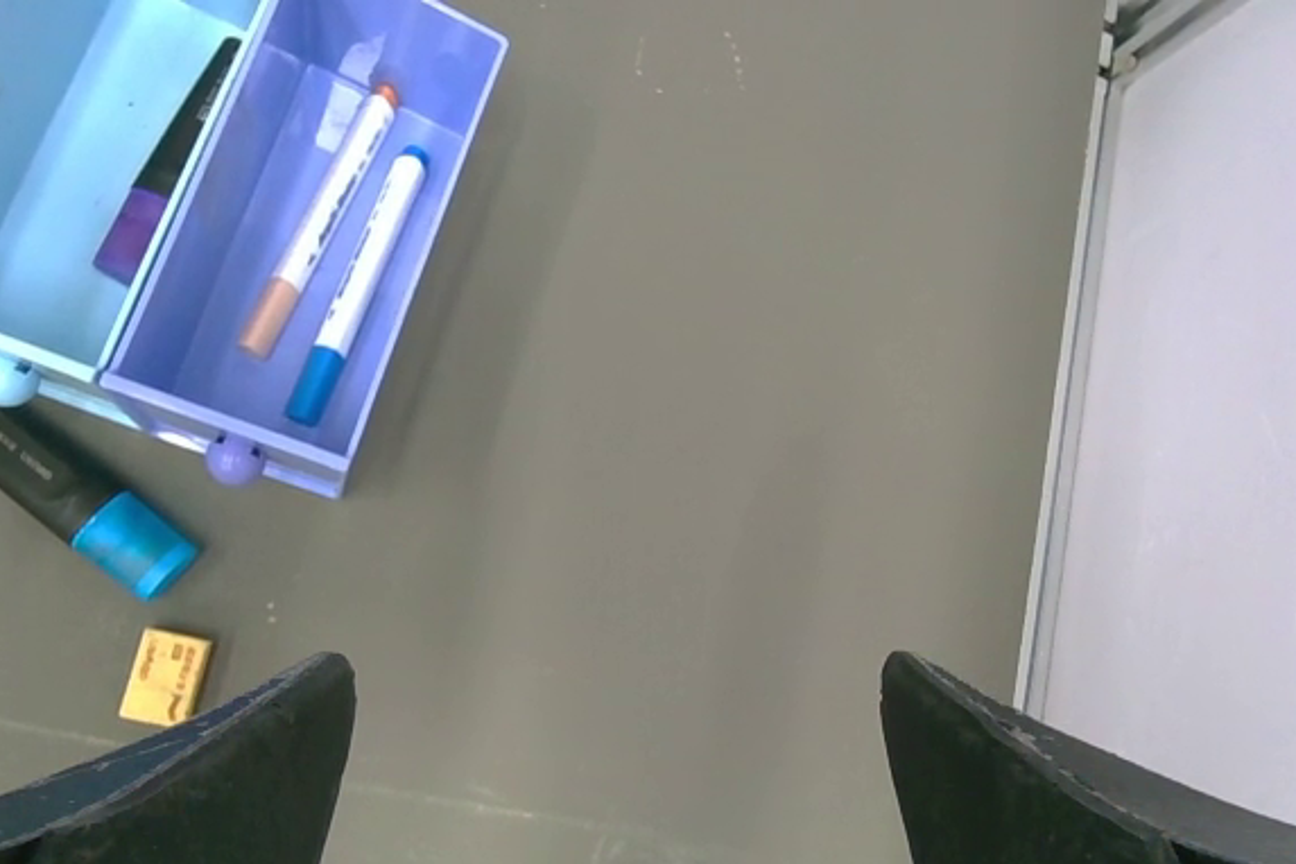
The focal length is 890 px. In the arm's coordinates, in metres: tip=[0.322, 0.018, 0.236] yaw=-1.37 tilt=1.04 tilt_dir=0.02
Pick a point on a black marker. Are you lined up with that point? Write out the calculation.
Black marker: pixel (16, 451)
Going straight down, the gripper lands at: (458, 674)
Offset right in the image ~ -0.158 m
Offset up in the image ~ 0.076 m
Image right, in the arm's axes = (cos(yaw), sin(yaw)) = (cos(-1.37), sin(-1.37)) = (0.199, -0.980)
Image up, in the arm's axes = (-sin(yaw), cos(yaw)) = (0.980, 0.199)
Move = offset right * image right + offset up * image up = -0.158 * (0.199, -0.980) + 0.076 * (0.980, 0.199) = (0.043, 0.170) m
Target = tip + move = (0.322, 0.018) + (0.043, 0.170) = (0.365, 0.188) m
Distance to move = sqrt(0.043**2 + 0.170**2) = 0.175 m
Lined up (within 0.02 m)? 0.175 >= 0.02, so no
